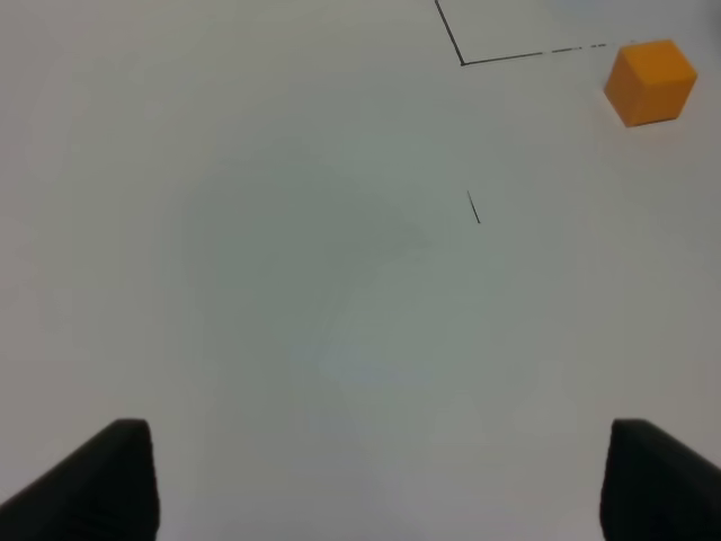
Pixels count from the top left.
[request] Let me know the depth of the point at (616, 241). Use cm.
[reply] Looks like 41.1 centimeters.
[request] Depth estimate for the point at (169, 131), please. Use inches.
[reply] The camera is 18.5 inches from the point at (169, 131).
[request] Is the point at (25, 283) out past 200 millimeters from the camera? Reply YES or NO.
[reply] YES
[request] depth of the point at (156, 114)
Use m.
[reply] It's roughly 0.481 meters from the lens.
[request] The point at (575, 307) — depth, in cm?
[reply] About 38.3 centimeters.
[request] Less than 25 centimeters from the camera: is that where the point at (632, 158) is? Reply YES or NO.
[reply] NO
